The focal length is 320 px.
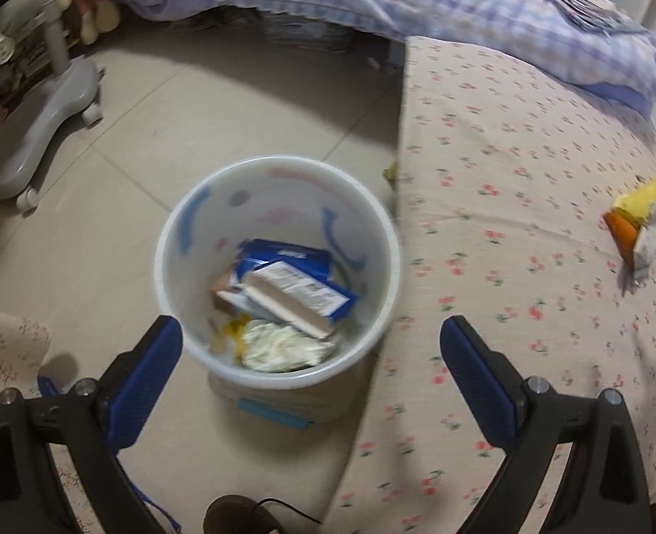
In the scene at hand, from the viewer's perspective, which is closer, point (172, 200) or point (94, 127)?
point (172, 200)

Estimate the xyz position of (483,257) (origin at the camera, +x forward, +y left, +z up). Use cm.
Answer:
(22.1, -11.8, 0.4)

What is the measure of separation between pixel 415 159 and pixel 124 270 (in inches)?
21.75

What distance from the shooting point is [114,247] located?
0.541m

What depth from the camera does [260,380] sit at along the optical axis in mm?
192

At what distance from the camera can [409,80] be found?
0.309 metres

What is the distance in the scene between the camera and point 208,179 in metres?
0.240

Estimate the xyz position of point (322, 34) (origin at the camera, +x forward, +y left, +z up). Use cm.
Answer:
(74.5, 0.6, 67.3)

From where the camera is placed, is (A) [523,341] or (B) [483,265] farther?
(B) [483,265]

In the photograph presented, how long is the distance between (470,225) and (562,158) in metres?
0.171

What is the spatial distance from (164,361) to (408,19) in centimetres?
58.9

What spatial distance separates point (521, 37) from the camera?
31.4 cm

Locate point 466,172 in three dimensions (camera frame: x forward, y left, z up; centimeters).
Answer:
(25.3, -12.4, 8.1)

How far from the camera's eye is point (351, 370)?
373mm

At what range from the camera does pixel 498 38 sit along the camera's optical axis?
342 mm

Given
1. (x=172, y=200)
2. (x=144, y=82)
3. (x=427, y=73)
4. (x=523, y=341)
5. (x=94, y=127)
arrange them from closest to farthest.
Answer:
(x=523, y=341) < (x=427, y=73) < (x=172, y=200) < (x=94, y=127) < (x=144, y=82)

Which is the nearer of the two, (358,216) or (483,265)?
(483,265)

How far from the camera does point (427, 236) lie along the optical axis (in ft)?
0.757

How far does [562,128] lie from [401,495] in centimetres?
41.1

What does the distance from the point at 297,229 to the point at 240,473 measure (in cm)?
39.7

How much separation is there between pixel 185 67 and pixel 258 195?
0.818 m

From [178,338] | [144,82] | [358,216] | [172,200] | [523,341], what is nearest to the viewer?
[178,338]

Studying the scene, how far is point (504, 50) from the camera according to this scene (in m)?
0.347
